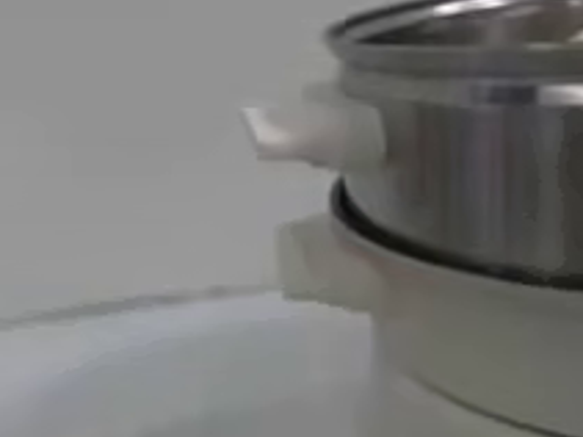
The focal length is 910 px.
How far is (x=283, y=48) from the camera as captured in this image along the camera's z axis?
2.221ft

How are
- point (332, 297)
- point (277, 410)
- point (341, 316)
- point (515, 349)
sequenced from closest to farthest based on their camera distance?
point (515, 349)
point (332, 297)
point (277, 410)
point (341, 316)

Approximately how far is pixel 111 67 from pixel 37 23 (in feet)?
0.203

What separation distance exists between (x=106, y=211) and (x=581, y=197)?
47.1 centimetres

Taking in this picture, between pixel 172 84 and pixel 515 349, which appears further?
pixel 172 84

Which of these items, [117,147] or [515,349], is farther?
[117,147]

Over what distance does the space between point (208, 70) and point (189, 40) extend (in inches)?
1.03

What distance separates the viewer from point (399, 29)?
1.484 feet

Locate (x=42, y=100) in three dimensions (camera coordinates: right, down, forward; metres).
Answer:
(-0.186, -0.087, 0.663)

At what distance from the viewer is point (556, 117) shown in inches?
10.84

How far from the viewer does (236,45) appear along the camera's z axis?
67.2 centimetres

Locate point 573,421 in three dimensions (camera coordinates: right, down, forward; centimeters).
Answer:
(9.2, 6.8, 31.1)

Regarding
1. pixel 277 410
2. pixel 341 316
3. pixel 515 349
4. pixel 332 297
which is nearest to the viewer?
pixel 515 349

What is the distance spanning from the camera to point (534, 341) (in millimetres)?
307

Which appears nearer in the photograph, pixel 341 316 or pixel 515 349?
pixel 515 349

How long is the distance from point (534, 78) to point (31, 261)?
504 mm

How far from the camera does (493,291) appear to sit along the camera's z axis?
307mm

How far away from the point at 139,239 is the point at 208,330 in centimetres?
9.9

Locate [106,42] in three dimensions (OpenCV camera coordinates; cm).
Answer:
(-13.6, -12.8, 65.9)

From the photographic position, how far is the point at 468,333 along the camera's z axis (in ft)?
1.070

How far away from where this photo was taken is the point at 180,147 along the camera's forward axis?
0.686 meters

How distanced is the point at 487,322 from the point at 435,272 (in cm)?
2.4

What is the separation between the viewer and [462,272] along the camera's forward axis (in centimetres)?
31.3
